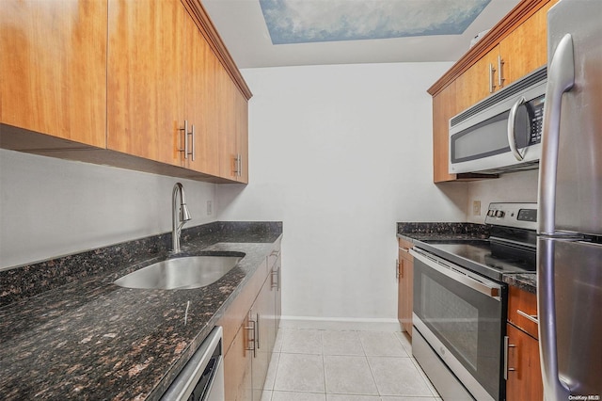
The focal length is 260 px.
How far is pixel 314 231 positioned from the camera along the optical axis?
2471 millimetres

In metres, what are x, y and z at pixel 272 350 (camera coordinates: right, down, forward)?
(-0.22, 1.16, 1.97)

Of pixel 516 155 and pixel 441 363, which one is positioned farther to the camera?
pixel 441 363

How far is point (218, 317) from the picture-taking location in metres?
0.73

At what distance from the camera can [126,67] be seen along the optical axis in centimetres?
81

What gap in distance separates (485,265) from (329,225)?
4.61ft

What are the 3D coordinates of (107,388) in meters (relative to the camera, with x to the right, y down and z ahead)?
(-0.31, 0.30, 0.41)

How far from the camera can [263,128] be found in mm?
2486

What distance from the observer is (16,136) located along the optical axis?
24.0 inches

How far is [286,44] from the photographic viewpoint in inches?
82.4

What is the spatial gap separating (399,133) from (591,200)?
196cm

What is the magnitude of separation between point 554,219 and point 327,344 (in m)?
1.95

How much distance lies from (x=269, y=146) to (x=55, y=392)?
88.4 inches

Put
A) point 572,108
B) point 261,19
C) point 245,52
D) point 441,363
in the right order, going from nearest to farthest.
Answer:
point 572,108
point 441,363
point 261,19
point 245,52

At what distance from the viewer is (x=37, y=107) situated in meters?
0.55

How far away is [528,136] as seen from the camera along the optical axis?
1.23m

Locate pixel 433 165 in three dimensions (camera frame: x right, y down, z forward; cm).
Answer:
(124, -33, 239)

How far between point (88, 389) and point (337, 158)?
7.44 feet

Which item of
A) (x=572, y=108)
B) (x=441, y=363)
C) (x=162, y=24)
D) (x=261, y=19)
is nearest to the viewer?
(x=572, y=108)

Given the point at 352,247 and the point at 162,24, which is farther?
the point at 352,247

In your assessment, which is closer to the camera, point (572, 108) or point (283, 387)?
point (572, 108)

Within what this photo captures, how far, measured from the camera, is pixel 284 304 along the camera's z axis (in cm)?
248

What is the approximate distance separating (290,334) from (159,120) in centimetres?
208
